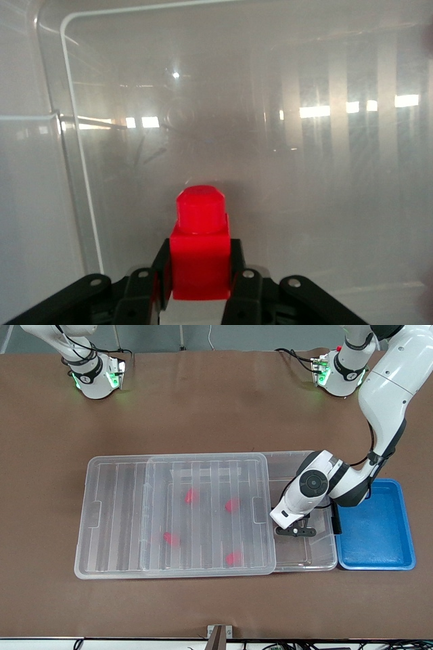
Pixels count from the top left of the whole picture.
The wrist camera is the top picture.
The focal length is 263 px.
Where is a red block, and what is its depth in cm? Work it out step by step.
Location: (200, 246)
Opposite edges: (199, 185), (199, 300)
Span in the image = 300 - 185 = 115 px
Actual span: about 5.9 cm
Distance from the camera = focal length * actual span / span in the image = 263 * 5.9 / 115 = 13.5 cm
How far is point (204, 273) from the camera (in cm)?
13.3
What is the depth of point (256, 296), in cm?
10.0
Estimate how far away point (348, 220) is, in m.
0.171
